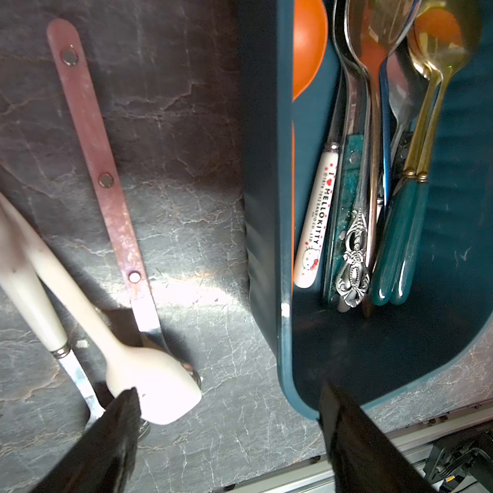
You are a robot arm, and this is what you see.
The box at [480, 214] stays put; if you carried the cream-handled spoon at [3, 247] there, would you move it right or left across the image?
right
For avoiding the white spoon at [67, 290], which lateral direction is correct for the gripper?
right
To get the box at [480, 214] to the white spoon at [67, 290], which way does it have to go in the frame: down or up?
down
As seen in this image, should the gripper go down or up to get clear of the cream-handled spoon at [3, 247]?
down
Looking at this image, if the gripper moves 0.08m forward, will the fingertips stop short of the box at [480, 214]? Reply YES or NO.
YES
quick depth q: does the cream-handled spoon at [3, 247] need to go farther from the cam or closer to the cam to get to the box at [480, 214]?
farther
